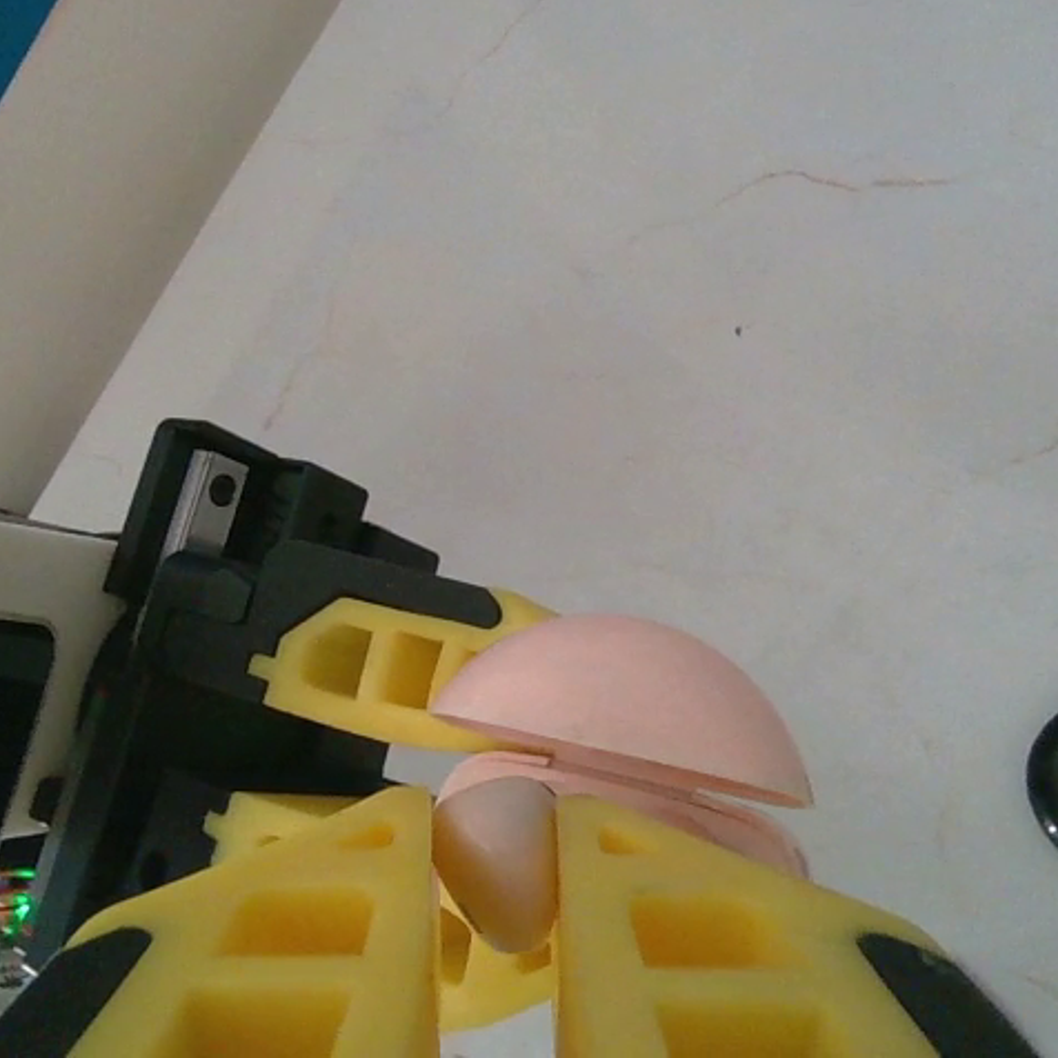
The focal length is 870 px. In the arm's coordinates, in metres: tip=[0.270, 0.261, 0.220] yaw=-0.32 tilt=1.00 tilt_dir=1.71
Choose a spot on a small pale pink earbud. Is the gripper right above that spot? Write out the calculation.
Small pale pink earbud: at (494, 863)
Where the gripper would land: (898, 867)
Error right in the image ~ 0.006 m (as if seen from straight overhead; perspective puts the point's pixel left of the landing spot)
Error up in the image ~ -0.002 m
Image right, in the arm's axes = (cos(yaw), sin(yaw)) = (cos(-0.32), sin(-0.32)) = (0.949, -0.315)
Image up, in the arm's axes = (-sin(yaw), cos(yaw)) = (0.315, 0.949)
Move = error right * image right + error up * image up = 0.006 * (0.949, -0.315) + (-0.002) * (0.315, 0.949) = (0.005, -0.004) m
New position = tip + move = (0.270, 0.261) + (0.005, -0.004) = (0.275, 0.257) m
Length of the move = sqrt(0.005**2 + (-0.004)**2) = 0.006 m
Lined up (within 0.02 m)? 0.006 < 0.02, so yes
